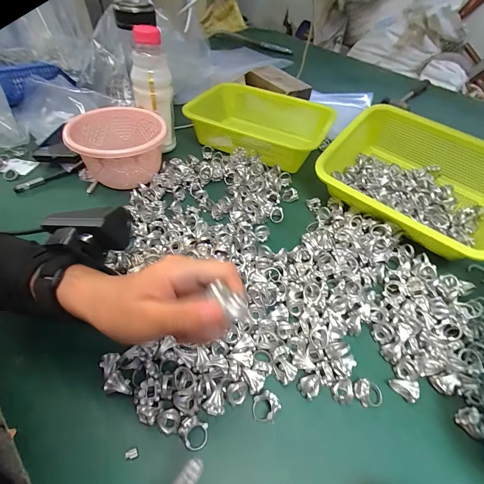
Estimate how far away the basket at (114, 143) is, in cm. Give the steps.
Edge pixels: (62, 137), (166, 137)
Real size: about 16.9 cm
Size in pixels = 166 - 62 = 104 px
Focal length: about 290 px
Depth = focal length * real size / size in pixels = 290 * 16.9 / 104 = 47.1 cm
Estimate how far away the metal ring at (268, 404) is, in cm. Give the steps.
Edge pixels: (266, 389), (266, 421)
Real size: about 3.0 cm
Size in pixels = 421 - 389 = 32 px
Depth = focal length * real size / size in pixels = 290 * 3.0 / 32 = 27.2 cm
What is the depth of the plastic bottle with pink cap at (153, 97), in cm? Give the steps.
Edge pixels: (142, 24), (163, 153)
Real size: about 22.0 cm
Size in pixels = sqrt((163 - 142)^2 + (153 - 24)^2) = 131 px
Depth = focal length * real size / size in pixels = 290 * 22.0 / 131 = 48.7 cm
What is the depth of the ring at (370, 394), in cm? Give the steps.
Edge pixels: (365, 378), (365, 407)
Real size: about 2.9 cm
Size in pixels = 407 - 378 = 29 px
Depth = focal length * real size / size in pixels = 290 * 2.9 / 29 = 29.0 cm
